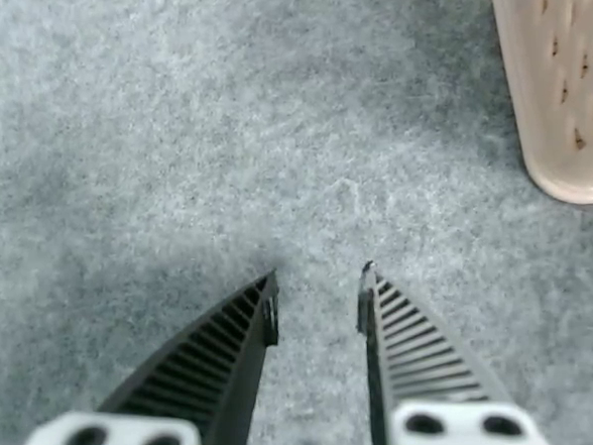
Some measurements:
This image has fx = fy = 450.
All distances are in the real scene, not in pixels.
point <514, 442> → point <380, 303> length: 4 cm.
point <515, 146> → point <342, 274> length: 8 cm.
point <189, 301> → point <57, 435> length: 11 cm.
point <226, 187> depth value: 19 cm.
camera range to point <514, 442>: 7 cm.
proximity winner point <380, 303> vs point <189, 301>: Point <380, 303>.
